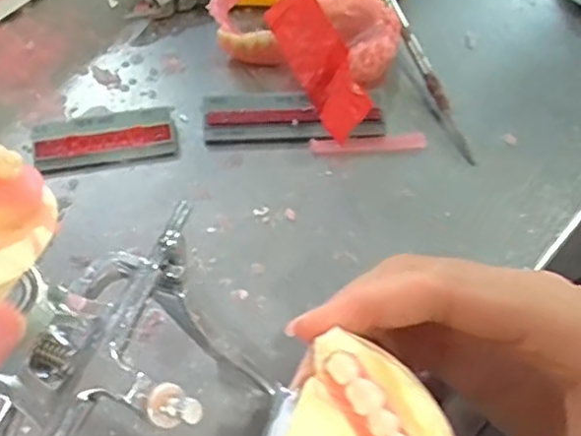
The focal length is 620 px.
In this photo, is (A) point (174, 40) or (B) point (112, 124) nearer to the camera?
(B) point (112, 124)

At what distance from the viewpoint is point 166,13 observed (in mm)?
305

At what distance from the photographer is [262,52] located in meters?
0.291

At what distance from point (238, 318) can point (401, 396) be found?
8.1 cm

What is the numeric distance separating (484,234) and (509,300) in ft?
0.312

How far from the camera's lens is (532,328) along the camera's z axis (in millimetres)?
172

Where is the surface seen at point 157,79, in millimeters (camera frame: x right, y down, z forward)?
(-64, -67, 291)

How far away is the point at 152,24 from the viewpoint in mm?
308

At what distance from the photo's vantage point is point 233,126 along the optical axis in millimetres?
272

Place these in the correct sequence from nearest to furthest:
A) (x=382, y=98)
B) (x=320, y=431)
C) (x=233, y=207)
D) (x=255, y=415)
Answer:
(x=320, y=431) → (x=255, y=415) → (x=233, y=207) → (x=382, y=98)

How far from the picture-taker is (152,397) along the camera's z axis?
0.532 feet

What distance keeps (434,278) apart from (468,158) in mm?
119

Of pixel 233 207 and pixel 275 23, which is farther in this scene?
pixel 275 23

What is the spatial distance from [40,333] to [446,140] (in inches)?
7.59

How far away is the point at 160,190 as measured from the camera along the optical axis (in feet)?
0.850

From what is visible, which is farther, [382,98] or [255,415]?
[382,98]

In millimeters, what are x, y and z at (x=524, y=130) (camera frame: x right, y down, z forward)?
(107, -40, 287)

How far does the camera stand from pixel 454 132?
28.2 centimetres

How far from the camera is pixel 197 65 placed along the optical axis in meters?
0.296

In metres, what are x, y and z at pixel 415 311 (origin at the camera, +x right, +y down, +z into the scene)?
(0.034, 0.026, 0.174)

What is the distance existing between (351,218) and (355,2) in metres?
0.115

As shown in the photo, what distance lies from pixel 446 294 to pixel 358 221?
90 mm

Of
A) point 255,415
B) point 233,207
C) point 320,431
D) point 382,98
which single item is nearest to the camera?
point 320,431
